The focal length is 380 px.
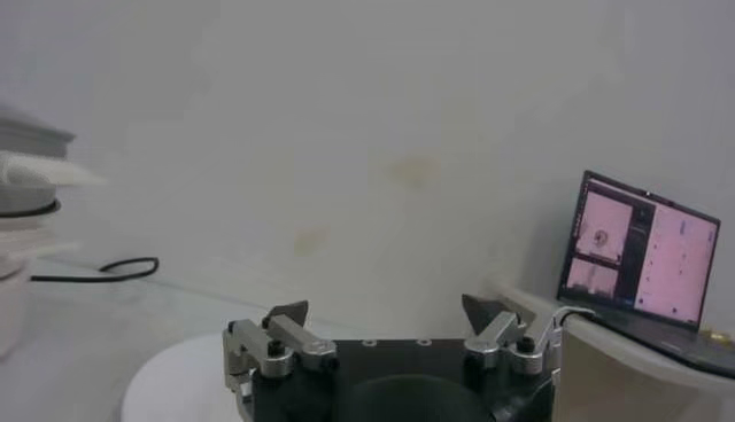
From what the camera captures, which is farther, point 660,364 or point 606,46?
point 606,46

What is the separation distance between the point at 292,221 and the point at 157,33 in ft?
1.331

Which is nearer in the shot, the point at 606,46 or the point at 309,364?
the point at 309,364

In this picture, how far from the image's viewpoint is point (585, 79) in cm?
79.7

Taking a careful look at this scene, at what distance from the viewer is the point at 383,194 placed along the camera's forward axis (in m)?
0.735

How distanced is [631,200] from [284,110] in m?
0.703

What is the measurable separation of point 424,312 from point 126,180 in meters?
0.604

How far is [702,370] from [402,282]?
458 mm

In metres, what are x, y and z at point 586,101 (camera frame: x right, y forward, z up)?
(0.461, 0.802, 0.249)

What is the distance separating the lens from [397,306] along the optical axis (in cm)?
76.0

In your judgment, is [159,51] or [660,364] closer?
[660,364]

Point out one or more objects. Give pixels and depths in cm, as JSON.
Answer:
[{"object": "laptop", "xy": [637, 252], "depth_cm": 75.8}]

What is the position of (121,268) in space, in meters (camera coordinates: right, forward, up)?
(-0.427, 0.643, -0.087)

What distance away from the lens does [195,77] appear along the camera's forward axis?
66.5 cm

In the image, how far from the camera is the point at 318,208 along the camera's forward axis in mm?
713

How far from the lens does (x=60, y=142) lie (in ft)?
1.077

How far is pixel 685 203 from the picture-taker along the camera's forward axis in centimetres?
88.1

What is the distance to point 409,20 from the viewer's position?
720mm
